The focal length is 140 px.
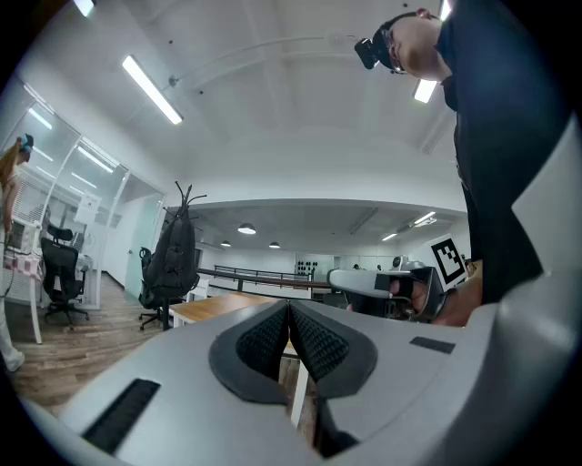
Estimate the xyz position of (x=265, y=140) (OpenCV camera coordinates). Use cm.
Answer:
(-48.3, -189.9, 248.2)

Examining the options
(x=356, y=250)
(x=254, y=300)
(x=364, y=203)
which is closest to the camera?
(x=254, y=300)

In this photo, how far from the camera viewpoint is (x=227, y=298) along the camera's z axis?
1.42 m

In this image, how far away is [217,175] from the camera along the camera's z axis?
2.48m

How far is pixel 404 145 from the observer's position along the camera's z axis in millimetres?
2117

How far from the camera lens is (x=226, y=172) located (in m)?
2.46

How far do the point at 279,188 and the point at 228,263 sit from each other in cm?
679.3

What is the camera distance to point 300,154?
7.519 ft

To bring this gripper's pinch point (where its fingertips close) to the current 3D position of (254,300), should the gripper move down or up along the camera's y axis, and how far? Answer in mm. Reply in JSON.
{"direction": "down", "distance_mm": 746}

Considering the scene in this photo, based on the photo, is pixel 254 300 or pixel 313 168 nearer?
pixel 254 300

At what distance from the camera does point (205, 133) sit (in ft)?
7.44

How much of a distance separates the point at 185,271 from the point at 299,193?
5.964ft

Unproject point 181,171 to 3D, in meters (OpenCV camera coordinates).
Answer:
(-2.575, -1.479, 2.636)

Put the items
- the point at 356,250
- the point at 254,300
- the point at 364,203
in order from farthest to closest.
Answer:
the point at 356,250 → the point at 364,203 → the point at 254,300

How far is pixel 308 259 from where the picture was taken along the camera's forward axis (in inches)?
296.24

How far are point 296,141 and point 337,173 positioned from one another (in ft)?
3.47

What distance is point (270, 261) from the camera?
24.033 feet

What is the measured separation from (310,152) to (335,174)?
641 mm

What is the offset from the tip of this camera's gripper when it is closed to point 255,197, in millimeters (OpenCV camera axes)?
(-542, -627, 2058)

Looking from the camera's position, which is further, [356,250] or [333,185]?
[356,250]

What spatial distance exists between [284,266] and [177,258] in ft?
21.95

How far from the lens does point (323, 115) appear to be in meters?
2.07

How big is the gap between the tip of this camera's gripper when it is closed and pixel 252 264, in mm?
7740

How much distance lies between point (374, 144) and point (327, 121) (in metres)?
1.02

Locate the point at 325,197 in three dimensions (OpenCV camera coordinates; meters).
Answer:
(0.561, -0.555, 2.035)

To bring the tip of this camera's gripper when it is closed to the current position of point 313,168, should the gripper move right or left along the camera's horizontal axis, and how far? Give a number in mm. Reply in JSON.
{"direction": "right", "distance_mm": 410}
